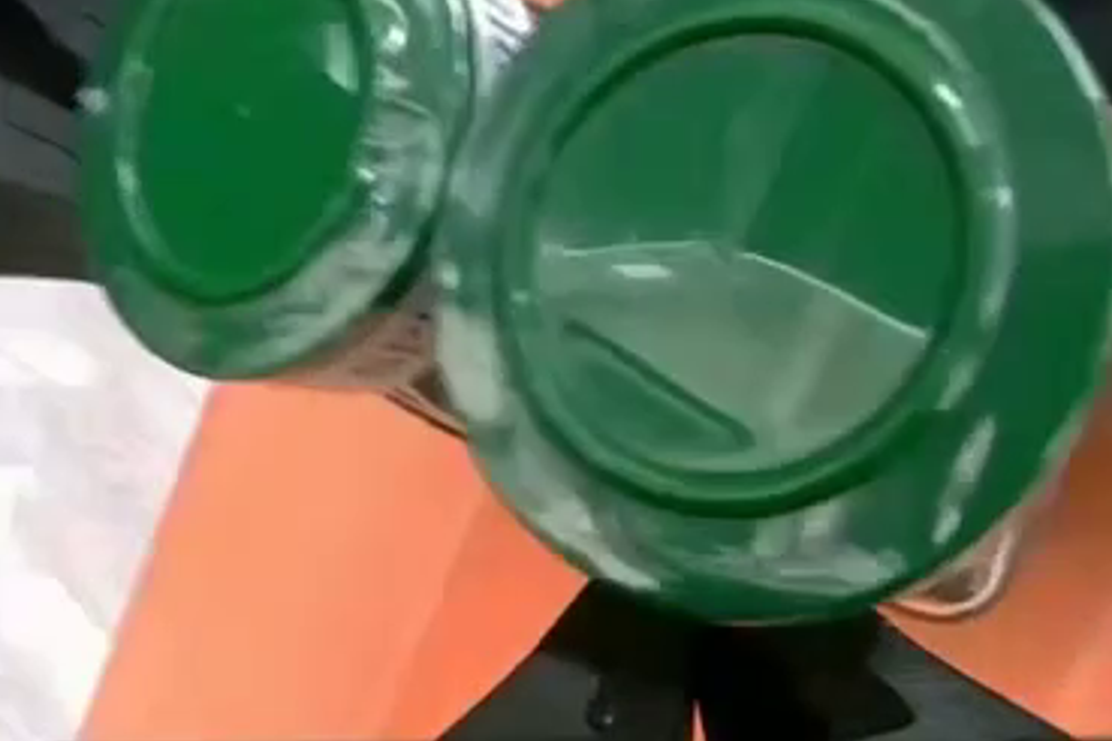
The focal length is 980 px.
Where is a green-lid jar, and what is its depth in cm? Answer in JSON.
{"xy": [791, 227], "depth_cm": 6.4}
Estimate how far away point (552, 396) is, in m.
0.07
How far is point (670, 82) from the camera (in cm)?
6.7
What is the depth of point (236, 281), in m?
0.08
